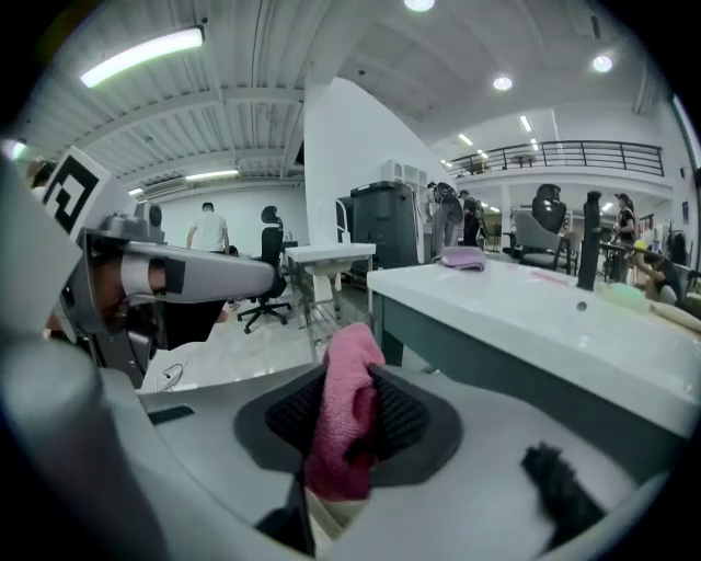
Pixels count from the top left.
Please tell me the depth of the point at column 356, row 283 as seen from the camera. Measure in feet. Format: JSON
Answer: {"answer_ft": 5.5}
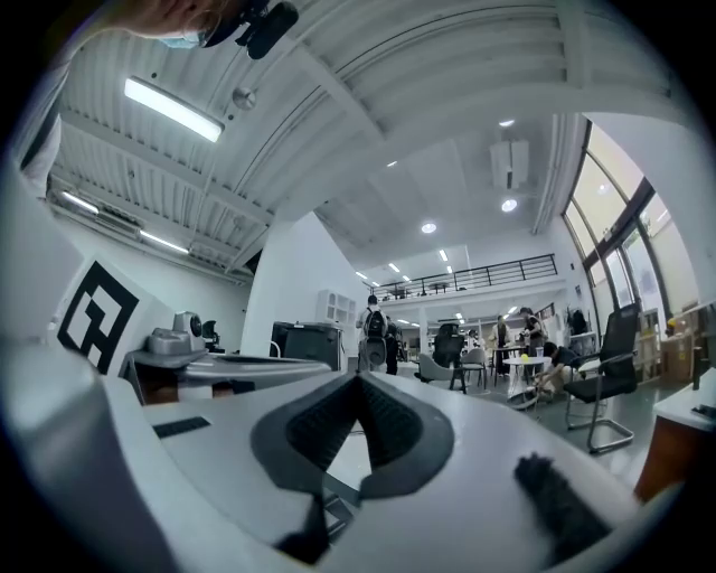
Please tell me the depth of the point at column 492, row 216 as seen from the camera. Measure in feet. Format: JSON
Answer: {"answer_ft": 16.7}
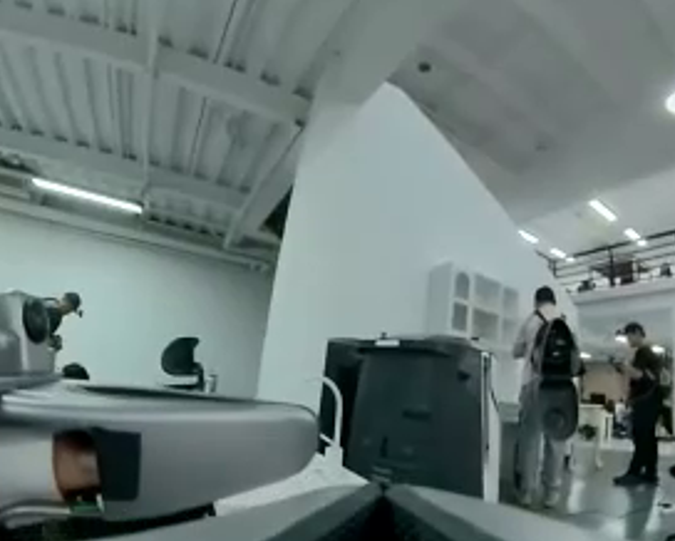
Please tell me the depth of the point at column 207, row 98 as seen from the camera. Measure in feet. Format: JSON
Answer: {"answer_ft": 8.3}
